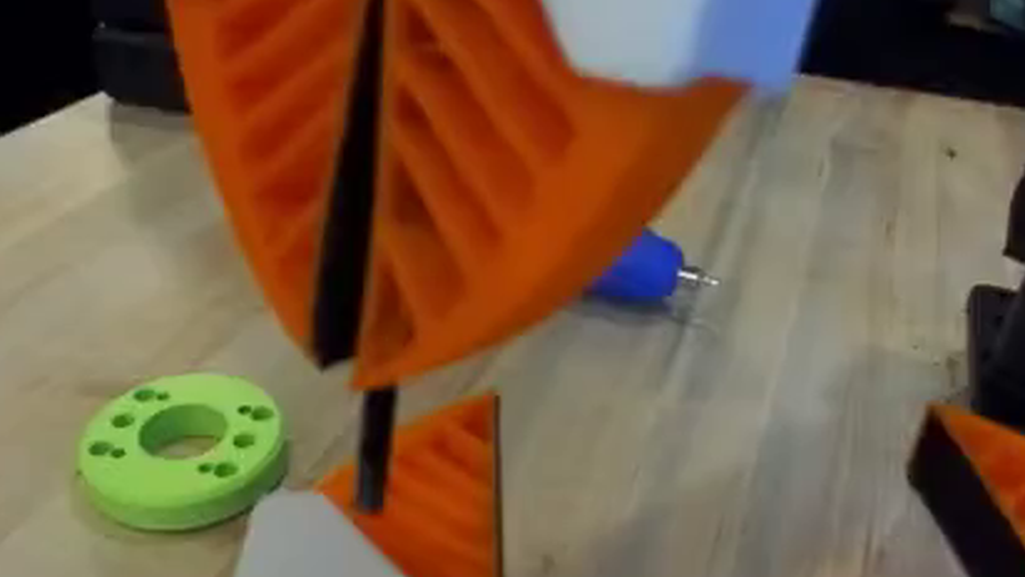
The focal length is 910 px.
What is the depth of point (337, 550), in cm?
11.8
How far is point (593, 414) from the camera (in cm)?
45.8
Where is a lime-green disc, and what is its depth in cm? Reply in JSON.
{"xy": [185, 443], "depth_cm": 42.2}
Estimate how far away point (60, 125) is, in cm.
71.6
